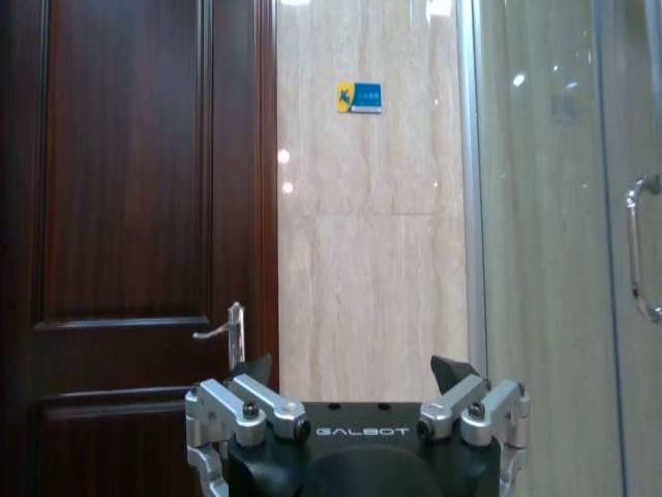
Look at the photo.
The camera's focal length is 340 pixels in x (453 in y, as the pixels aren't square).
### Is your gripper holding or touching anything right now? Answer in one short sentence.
No, my gripper is open and empty.

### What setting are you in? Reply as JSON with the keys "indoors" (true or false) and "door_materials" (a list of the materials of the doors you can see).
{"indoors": true, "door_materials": ["wood", "glass"]}

### Between the wall at (367, 237) and the point at (634, 364), how far is it in cm?
Roughly 55.9 centimeters in a straight line.

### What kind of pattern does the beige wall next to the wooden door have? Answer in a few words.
Streaky, stone-like veining

### depth from camera for the point at (24, 346)
(Unit: cm)
It's 86.5 centimeters away.

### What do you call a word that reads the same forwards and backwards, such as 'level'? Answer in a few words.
A palindrome

### Which is at a greater distance from the camera, the wall at (367, 237) or the point at (634, 364)?
Probably the wall at (367, 237).

